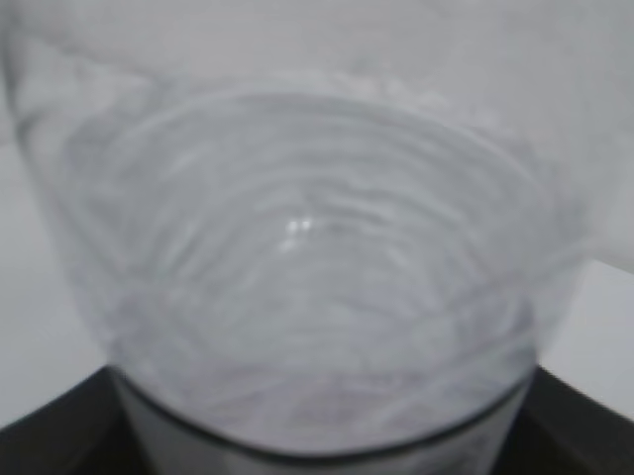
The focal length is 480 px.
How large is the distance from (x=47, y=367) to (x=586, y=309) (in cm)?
34.9

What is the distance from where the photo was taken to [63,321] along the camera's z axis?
293 mm

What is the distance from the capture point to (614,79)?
312mm

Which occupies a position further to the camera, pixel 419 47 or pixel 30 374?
pixel 419 47

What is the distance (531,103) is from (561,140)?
0.034 m

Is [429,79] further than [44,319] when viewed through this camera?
Yes

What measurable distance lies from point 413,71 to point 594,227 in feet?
0.599

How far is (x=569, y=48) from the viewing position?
317mm

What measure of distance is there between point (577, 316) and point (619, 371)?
0.046 metres

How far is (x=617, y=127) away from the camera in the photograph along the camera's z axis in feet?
1.071

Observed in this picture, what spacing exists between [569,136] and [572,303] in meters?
0.120

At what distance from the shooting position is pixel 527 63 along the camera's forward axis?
0.340 meters

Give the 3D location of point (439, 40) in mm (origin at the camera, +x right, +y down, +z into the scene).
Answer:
(89, -135, 364)

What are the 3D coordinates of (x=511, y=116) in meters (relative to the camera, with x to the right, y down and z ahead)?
(0.145, -0.079, 0.370)

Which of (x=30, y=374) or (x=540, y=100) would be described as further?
(x=540, y=100)

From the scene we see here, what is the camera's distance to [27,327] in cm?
28.8

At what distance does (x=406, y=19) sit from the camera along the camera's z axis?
36.7 centimetres

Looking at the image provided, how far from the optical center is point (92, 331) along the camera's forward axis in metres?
0.289

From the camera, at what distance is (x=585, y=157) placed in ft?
1.148

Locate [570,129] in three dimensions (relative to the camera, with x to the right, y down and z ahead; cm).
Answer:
(17.7, -6.5, 34.7)

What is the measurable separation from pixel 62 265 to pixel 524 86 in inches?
13.56
